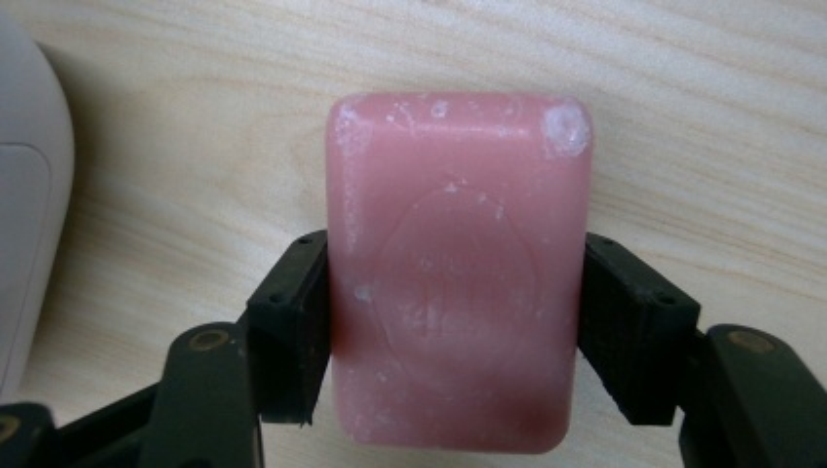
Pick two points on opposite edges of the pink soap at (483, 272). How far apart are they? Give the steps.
True span ≈ 4.7 cm
Edges: (330, 269), (580, 275)
Apparent span = √((580 - 330)² + (275 - 269)²) = 250 px
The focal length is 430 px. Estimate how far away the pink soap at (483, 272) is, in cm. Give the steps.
Depth = focal length × true span / apparent span = 430 × 4.7 / 250 = 8.1 cm
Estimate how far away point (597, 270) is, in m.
0.081
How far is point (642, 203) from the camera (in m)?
0.110
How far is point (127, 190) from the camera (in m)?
0.118
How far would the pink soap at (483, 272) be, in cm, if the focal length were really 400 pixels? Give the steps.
Depth = focal length × true span / apparent span = 400 × 4.7 / 250 = 7.5 cm
